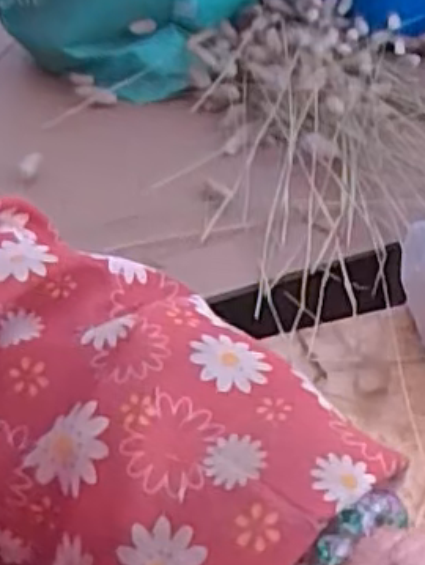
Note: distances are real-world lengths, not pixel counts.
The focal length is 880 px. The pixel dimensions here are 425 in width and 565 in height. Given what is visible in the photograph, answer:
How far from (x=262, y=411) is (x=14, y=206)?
13.3 cm

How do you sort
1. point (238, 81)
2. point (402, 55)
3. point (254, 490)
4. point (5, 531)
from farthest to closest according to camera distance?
1. point (402, 55)
2. point (238, 81)
3. point (5, 531)
4. point (254, 490)

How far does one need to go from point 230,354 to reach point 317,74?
61.1cm

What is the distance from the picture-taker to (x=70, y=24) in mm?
941

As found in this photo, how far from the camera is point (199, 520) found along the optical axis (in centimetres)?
24.1

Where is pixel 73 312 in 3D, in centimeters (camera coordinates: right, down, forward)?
(-4.6, 1.0, 29.5)

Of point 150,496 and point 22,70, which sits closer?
point 150,496

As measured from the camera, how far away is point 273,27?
0.940 meters

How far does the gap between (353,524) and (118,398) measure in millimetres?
75

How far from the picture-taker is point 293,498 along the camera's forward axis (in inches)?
9.30

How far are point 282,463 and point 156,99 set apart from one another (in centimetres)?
70.7

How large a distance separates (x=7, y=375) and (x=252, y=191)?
0.456 meters

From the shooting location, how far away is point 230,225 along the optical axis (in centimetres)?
69.7

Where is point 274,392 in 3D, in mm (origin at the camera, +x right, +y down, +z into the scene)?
(19, 33, 268)

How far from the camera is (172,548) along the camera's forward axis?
0.241 m

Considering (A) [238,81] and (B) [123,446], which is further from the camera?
(A) [238,81]

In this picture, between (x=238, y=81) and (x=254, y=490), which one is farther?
(x=238, y=81)

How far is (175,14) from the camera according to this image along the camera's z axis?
90.9 cm

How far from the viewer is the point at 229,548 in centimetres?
23.4

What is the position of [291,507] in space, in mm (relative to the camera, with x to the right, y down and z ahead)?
(21, 58, 234)

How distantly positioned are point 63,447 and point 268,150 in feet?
1.824

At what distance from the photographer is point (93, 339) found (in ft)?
0.923

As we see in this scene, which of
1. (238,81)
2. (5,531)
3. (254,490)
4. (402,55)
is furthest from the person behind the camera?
(402,55)
